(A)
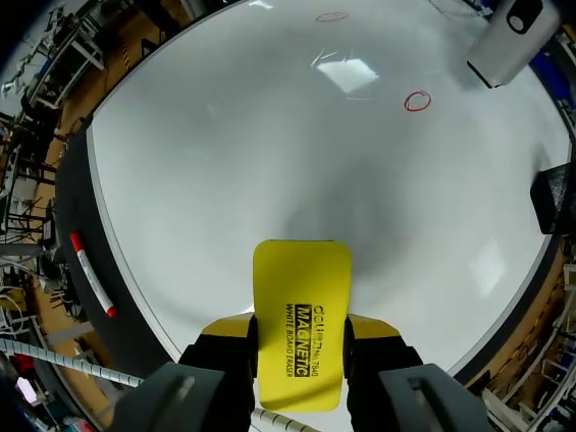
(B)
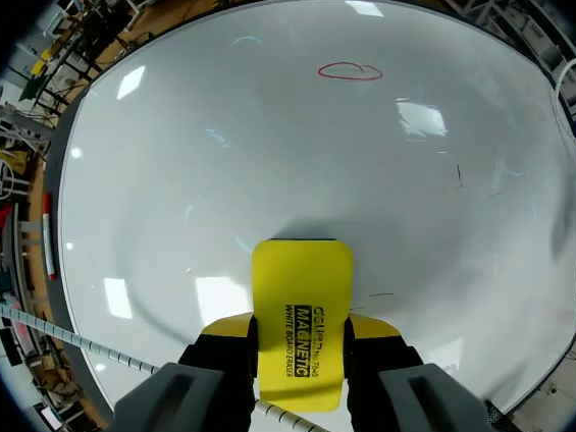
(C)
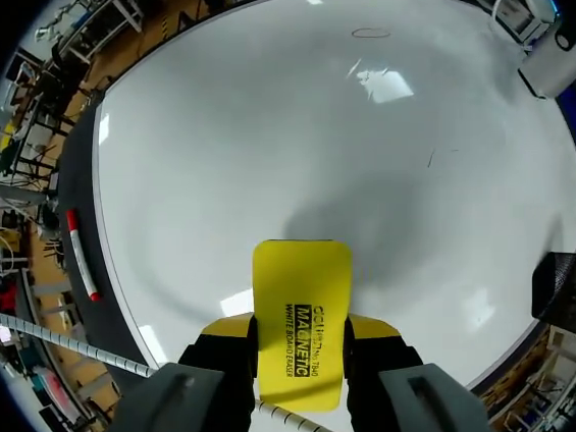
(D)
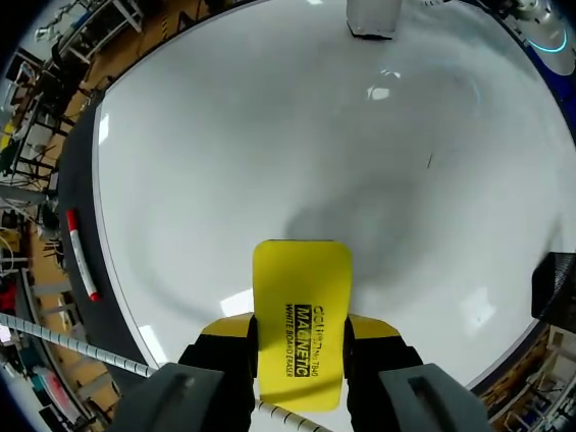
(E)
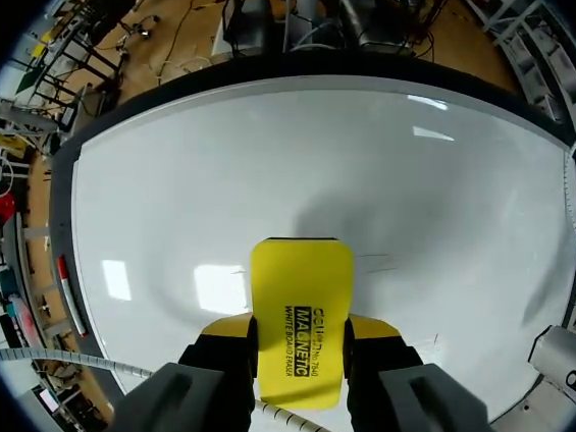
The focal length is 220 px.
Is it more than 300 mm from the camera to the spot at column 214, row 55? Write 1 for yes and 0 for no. 1
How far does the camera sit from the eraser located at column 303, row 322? 90 mm.
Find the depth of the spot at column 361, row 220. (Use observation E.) 153 mm.
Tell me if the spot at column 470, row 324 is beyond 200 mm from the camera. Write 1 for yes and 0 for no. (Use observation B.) 0
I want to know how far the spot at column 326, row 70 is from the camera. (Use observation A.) 178 mm.
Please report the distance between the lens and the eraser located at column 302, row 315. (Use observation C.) 90 mm.
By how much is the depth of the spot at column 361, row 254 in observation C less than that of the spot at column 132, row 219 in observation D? 28 mm.
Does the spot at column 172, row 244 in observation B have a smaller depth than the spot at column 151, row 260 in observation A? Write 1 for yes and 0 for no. 1
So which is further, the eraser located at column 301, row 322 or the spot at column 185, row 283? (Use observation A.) The spot at column 185, row 283.
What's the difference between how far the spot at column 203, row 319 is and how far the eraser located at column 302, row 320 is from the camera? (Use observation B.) 41 mm.
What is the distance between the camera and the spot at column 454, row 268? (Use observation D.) 138 mm.
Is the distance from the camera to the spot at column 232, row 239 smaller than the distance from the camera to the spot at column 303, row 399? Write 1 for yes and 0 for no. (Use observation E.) 0
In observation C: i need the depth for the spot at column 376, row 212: 151 mm.
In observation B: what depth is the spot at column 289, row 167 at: 132 mm.
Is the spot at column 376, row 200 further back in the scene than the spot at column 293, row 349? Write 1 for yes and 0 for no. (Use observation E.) 1
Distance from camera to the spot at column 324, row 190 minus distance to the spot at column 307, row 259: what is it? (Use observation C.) 63 mm.
